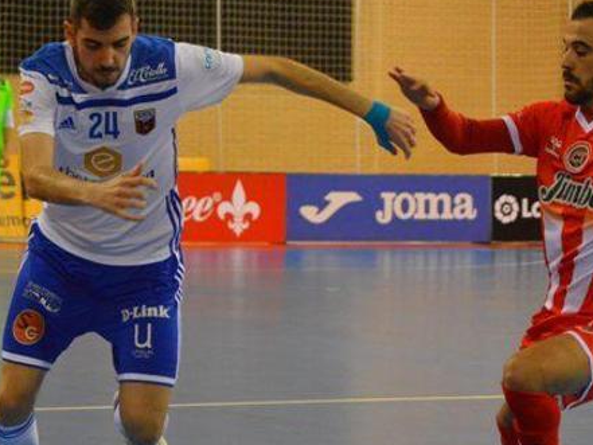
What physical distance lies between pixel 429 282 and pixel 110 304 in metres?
12.5

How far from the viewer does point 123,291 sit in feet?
21.9

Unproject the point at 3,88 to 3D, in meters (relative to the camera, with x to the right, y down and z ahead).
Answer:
(-3.19, -1.46, 20.15)

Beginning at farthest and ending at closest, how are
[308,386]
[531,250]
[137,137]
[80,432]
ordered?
1. [531,250]
2. [308,386]
3. [80,432]
4. [137,137]

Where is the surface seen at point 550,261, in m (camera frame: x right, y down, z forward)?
(0.97, 0.15, 6.98)

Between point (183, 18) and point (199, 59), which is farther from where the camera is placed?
point (183, 18)

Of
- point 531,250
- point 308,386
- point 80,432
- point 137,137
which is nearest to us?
point 137,137

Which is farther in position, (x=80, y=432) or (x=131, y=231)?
(x=80, y=432)

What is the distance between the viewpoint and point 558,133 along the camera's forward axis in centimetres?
705

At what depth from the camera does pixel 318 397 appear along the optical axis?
33.3 ft

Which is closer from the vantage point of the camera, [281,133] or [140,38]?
[140,38]

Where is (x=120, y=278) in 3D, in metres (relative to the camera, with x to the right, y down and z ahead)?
(-0.64, 0.20, 6.67)

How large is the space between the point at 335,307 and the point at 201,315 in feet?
4.52

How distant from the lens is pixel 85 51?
6.31 meters

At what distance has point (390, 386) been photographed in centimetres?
1066

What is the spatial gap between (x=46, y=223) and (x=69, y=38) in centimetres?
75

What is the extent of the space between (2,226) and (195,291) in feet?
27.7

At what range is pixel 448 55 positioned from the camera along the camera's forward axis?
30258 millimetres

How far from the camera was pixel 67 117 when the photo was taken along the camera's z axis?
256 inches

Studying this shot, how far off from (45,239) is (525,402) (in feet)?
6.07

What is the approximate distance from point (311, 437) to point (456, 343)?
14.8ft

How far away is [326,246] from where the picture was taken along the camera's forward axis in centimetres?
2587

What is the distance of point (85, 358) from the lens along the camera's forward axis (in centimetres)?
1198
